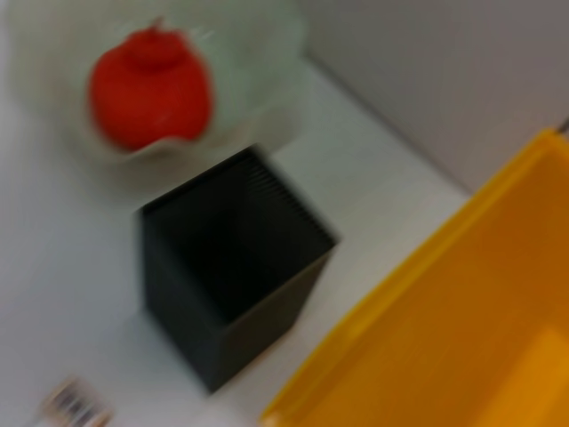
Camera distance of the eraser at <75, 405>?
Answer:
30.2 centimeters
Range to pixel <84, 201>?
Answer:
37.1 centimeters
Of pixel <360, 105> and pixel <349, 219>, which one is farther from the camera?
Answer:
pixel <360, 105>
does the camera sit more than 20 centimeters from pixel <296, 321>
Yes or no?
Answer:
yes
